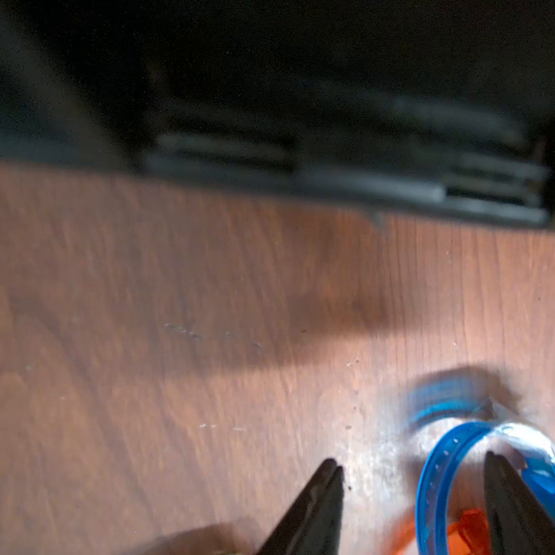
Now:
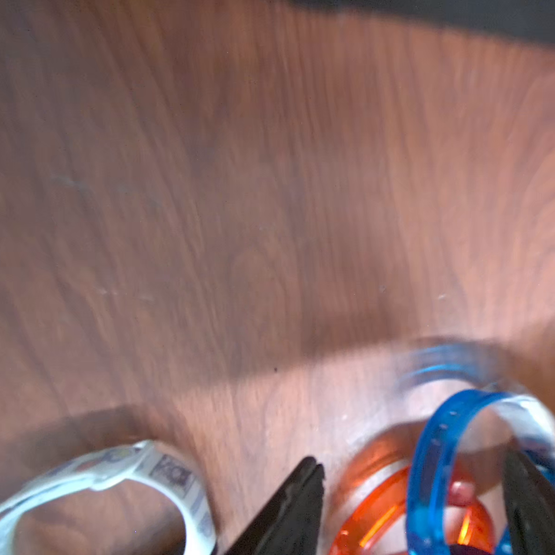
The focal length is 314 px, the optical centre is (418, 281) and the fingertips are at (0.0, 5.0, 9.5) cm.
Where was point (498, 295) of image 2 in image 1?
[548, 416]
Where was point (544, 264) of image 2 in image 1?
out of view
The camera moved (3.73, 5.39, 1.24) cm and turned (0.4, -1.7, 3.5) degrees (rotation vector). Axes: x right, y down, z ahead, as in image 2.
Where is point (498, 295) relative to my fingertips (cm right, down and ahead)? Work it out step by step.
In image 1: (548, 416)
Lens distortion: small
With the camera's turn undone = (548, 416) rotated by (-0.4, 1.7, -3.5) degrees = (568, 412)
Disparity in y = 412 − 295 = 117 px
Pixels from centre = 412 − 281 = 131 px
Depth = (focal length × move down − pixels from centre × move ahead) / disparity = (314 × 5.39 − 131 × 1.24) / 117 = (1692.46 − 162.44) / 117 = 1530.02 / 117 = 13.1 cm
Right of the camera = (x − centre x) × depth / focal length = (498 − 418) × 13.1 / 314 = 3.3 cm
Down from the camera = (y − centre y) × depth / focal length = (295 − 281) × 13.1 / 314 = 0.6 cm
From the fingertips = (right, down, depth) − fingertips = (3.3, 0.6, 13.1) − (0.0, 5.0, 9.5) = (3.3, -4.4, 3.6) cm
Between the fingers? no
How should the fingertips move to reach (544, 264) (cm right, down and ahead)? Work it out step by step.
In image 1: out of view, so can't triangulate
Estimated depth ≈ 14.4 cm
Right of the camera = (x − centre x) × depth / focal length = (544 − 418) × 14.4 / 314 = 5.8 cm
Down from the camera = (y − centre y) × depth / focal length = (264 − 281) × 14.4 / 314 = -0.8 cm
From the fingertips = (right, down, depth) − fingertips = (5.8, -0.8, 14.4) − (0.0, 5.0, 9.5) = (5.8, -5.8, 4.9) cm
Between the fingers? no
